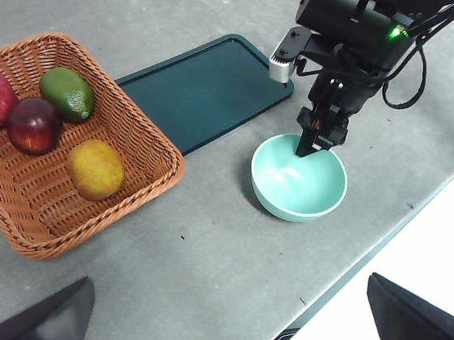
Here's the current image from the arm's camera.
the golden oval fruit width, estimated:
5.8 centimeters
